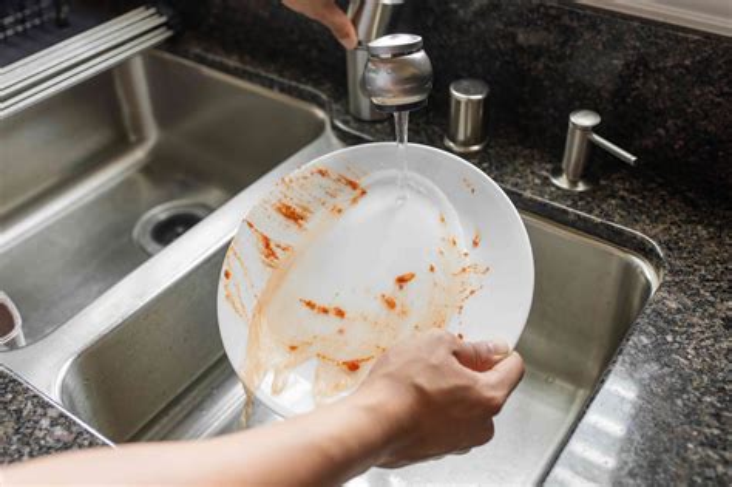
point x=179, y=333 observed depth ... 40.8 inches
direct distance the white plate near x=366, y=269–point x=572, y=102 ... 10.0 inches
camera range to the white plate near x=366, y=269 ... 39.1 inches
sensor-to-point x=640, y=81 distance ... 40.3 inches
